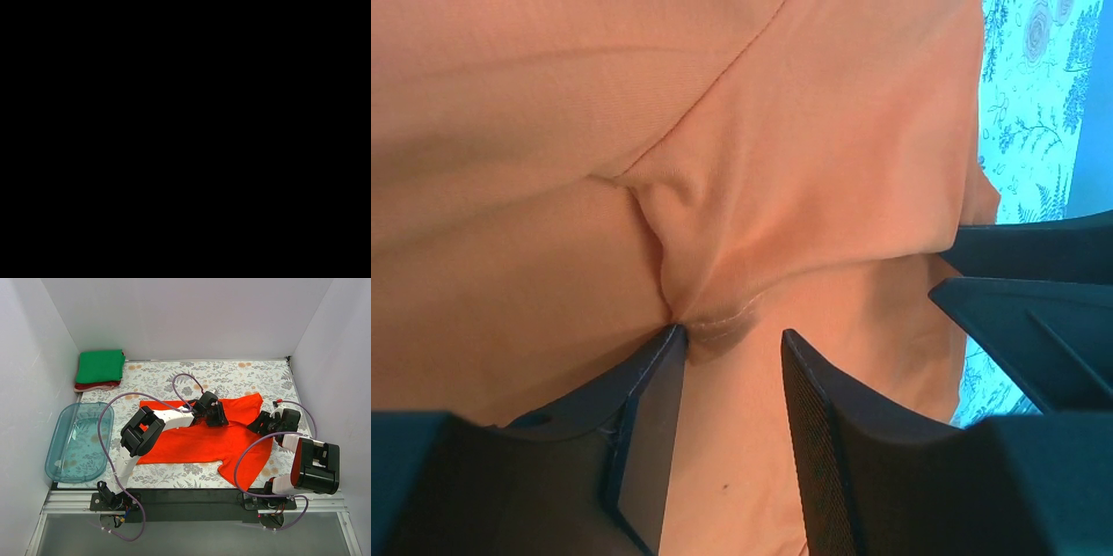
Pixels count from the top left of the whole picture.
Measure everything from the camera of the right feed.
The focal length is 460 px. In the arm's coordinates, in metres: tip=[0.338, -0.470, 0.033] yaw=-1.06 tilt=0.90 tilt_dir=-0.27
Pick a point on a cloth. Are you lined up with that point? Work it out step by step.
Cloth: at (777, 139)
Going straight down, the gripper lands at: (722, 334)
Error right in the image ~ 0.018 m
Error up in the image ~ 0.062 m
Image right, in the arm's axes = (cos(yaw), sin(yaw)) = (cos(-1.06), sin(-1.06)) = (0.489, -0.872)
Image up, in the arm's axes = (-sin(yaw), cos(yaw)) = (0.872, 0.489)
Move = error right * image right + error up * image up = 0.018 * (0.489, -0.872) + 0.062 * (0.872, 0.489) = (0.063, 0.015) m
Target = tip + move = (0.338, -0.470) + (0.063, 0.015) = (0.401, -0.455) m
Distance to move = sqrt(0.063**2 + 0.015**2) = 0.065 m
Lined up (within 0.02 m)? 0.065 >= 0.02, so no
